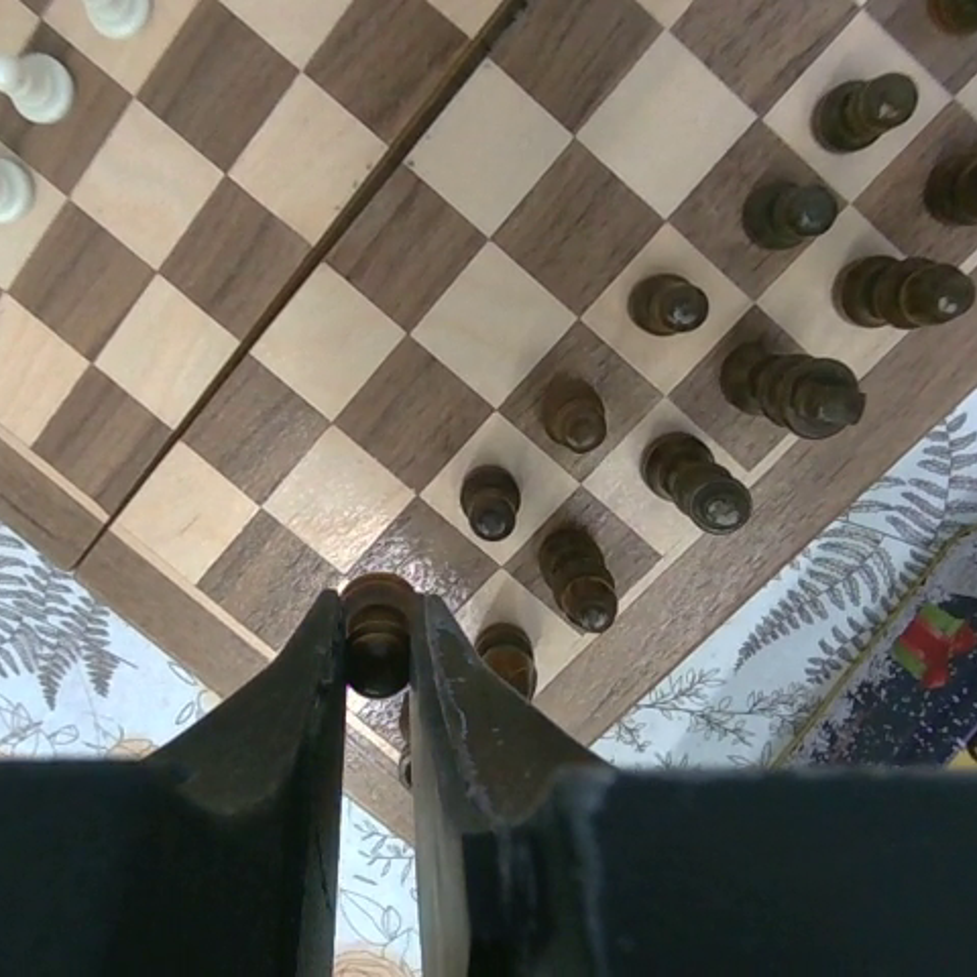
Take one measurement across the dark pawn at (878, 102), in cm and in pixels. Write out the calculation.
Real size: about 2.5 cm
Edges: (814, 135), (914, 85)
Apparent size = sqrt((914 - 814)^2 + (135 - 85)^2) = 112 px
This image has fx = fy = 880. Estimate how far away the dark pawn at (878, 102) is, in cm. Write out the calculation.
Depth = focal length * real size / apparent size = 880 * 2.5 / 112 = 19.6 cm
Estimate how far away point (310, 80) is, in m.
0.21
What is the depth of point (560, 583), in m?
0.21
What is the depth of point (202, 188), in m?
0.22
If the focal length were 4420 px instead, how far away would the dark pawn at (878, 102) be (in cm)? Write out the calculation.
Depth = focal length * real size / apparent size = 4420 * 2.5 / 112 = 98.7 cm
